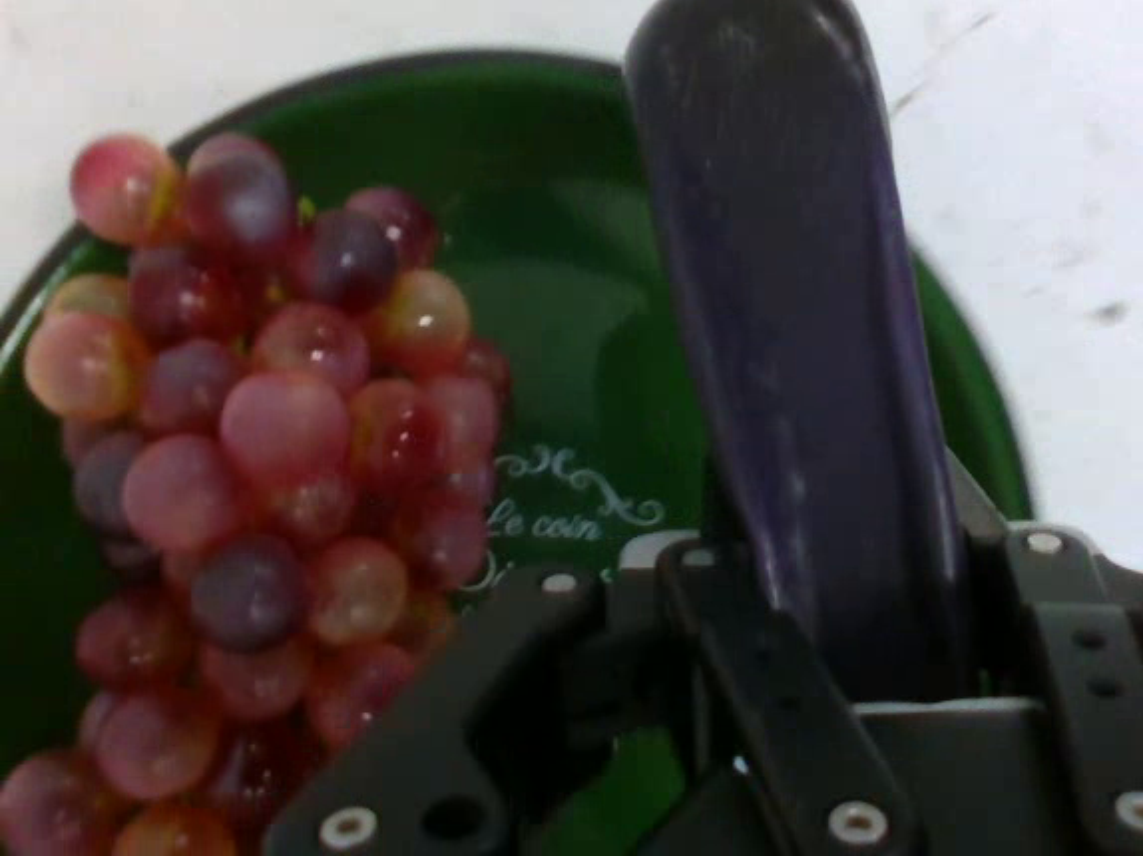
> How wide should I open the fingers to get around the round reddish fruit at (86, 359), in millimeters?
20 mm.
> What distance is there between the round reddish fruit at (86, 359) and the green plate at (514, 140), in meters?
0.095 m.
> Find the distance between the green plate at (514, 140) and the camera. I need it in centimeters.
25.8 cm.
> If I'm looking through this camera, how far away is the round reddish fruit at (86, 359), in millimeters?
220 mm.
